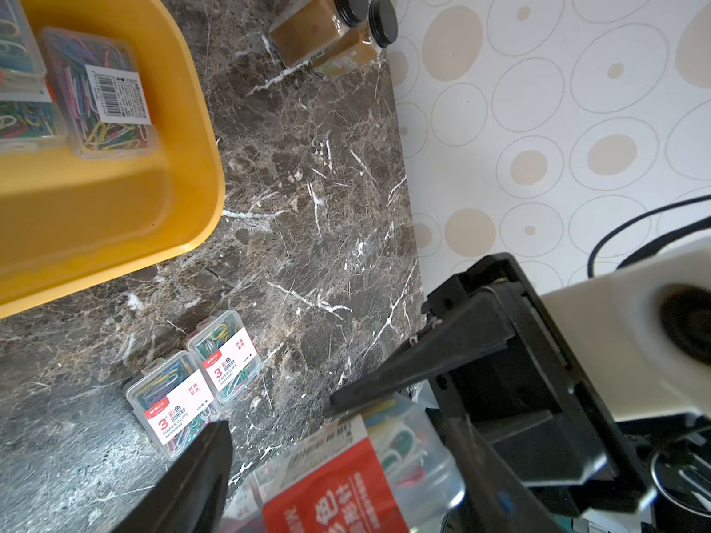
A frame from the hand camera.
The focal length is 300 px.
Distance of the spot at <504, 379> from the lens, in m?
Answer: 0.136 m
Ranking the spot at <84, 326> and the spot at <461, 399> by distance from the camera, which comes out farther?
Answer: the spot at <84, 326>
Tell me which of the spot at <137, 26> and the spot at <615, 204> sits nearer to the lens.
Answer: the spot at <137, 26>
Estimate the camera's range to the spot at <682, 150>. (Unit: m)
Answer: 0.468 m
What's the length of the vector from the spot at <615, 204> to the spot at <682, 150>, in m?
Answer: 0.097 m
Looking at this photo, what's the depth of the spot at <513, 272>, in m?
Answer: 0.146 m
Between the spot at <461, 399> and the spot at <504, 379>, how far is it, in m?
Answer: 0.030 m
